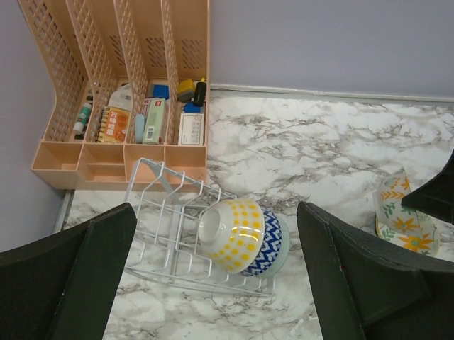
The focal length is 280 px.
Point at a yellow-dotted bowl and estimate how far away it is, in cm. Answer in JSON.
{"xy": [232, 224], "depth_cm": 38.7}
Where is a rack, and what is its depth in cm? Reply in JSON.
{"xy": [100, 45], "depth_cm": 61.2}
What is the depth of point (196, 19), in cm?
58.6
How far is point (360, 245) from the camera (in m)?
0.09
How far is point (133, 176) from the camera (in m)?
0.40
